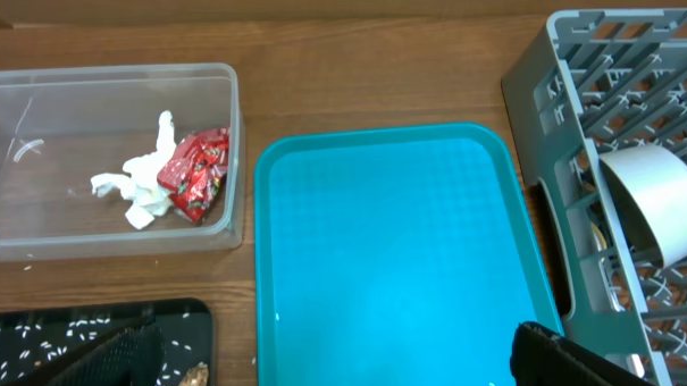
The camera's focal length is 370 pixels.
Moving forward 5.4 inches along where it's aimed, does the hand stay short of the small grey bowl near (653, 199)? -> Yes
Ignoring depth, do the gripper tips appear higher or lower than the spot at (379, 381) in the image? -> Higher
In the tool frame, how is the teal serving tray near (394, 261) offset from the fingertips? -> 6.2 centimeters right / 16.1 centimeters down / 26.5 centimeters forward
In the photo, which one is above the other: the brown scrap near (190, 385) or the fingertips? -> The fingertips
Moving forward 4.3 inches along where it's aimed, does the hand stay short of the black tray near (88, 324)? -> Yes
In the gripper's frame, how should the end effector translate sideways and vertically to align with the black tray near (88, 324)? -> 25.8 centimeters left / 20.4 centimeters down
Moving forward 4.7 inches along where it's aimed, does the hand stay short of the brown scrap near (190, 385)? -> Yes
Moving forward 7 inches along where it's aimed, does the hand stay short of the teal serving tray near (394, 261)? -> Yes
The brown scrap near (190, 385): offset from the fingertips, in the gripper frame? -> 13.4 centimeters left / 22.1 centimeters down / 15.5 centimeters forward
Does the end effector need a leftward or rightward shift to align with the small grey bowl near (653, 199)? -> Right
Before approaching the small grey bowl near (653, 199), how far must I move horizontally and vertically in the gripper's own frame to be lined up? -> 25.8 centimeters right / 5.5 centimeters down
